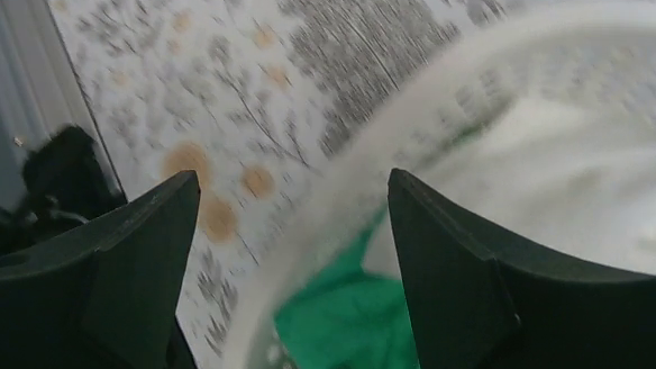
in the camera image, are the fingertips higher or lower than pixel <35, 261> Higher.
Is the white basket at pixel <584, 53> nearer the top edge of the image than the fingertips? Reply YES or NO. YES.
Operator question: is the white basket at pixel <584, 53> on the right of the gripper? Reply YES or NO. YES.
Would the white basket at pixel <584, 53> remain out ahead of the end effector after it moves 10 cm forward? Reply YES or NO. NO.
